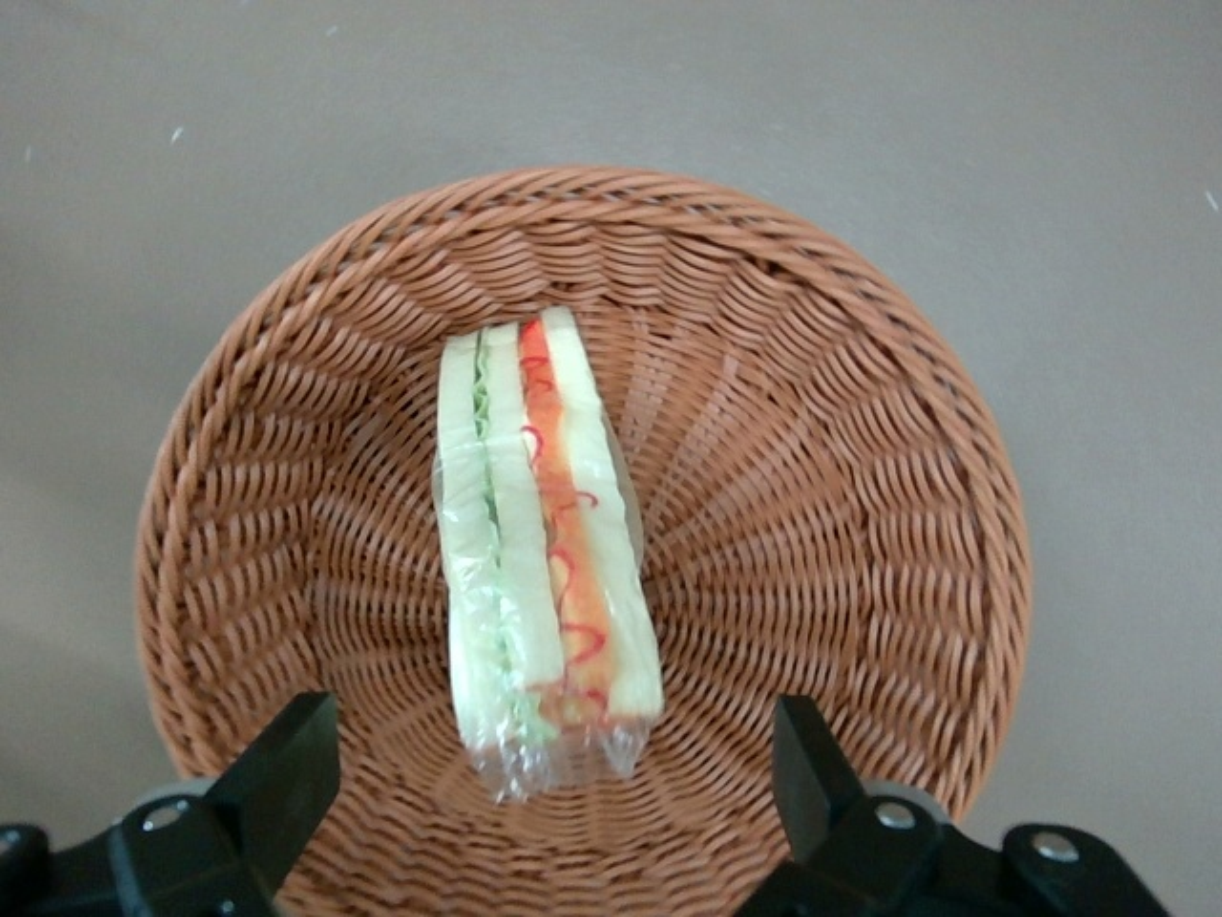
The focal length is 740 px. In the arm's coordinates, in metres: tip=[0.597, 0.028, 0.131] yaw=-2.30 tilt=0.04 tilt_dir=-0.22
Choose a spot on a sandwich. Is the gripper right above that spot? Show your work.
Sandwich: at (541, 553)
Where the gripper would land: (563, 694)
Gap right in the picture ≈ -0.008 m
Gap up in the picture ≈ 0.027 m
Picture right, in the arm's axes = (cos(yaw), sin(yaw)) = (cos(-2.30), sin(-2.30)) = (-0.666, -0.746)
Picture up, in the arm's axes = (-sin(yaw), cos(yaw)) = (0.746, -0.666)
Move = gap right · picture right + gap up · picture up = -0.008 · (-0.666, -0.746) + 0.027 · (0.746, -0.666) = (0.025, -0.012) m
New position = tip + move = (0.597, 0.028) + (0.025, -0.012) = (0.622, 0.016) m
Distance to move = √(0.025² + (-0.012)²) = 0.028 m
Lined up (within 0.02 m)? 0.028 ≥ 0.02, so no
